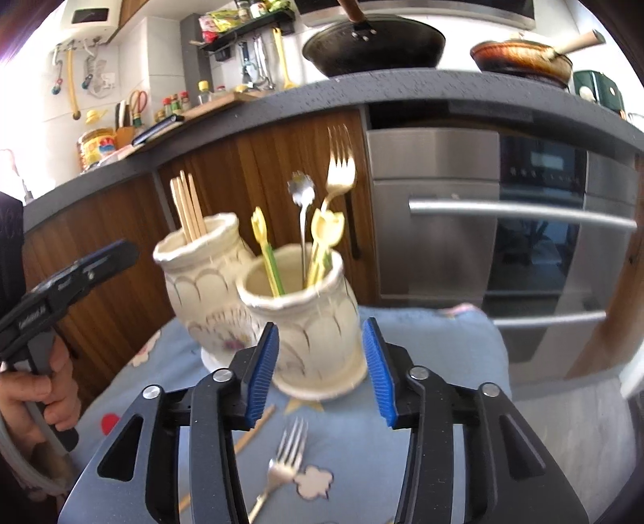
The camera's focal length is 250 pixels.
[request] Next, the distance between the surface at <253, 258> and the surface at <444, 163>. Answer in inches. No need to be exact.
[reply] 11 in
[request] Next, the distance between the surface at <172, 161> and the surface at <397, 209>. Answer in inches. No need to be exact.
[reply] 18 in
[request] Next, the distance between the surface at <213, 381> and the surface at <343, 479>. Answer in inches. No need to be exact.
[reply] 6 in
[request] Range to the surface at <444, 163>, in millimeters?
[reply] 302 mm
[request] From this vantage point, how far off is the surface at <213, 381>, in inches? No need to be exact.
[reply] 3 in
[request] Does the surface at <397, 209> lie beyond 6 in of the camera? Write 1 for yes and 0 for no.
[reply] 1
